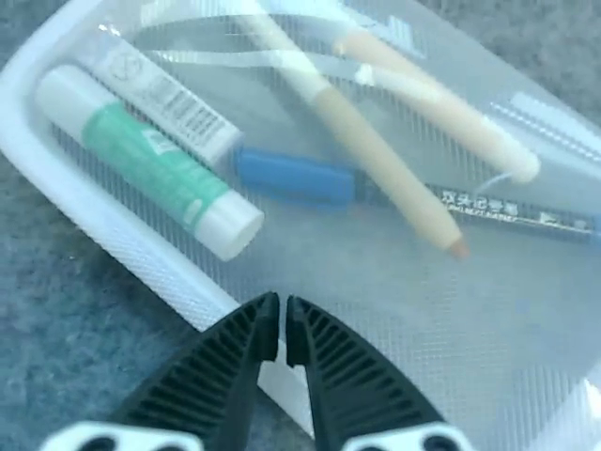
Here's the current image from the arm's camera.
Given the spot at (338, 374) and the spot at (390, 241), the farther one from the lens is the spot at (390, 241).
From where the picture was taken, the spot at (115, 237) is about 13.4 cm away.
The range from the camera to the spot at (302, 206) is 14.5 cm.
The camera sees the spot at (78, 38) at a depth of 15.4 cm.
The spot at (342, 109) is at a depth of 15.2 cm.
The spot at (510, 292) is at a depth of 13.8 cm.
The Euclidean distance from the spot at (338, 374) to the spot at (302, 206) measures 6.6 cm.
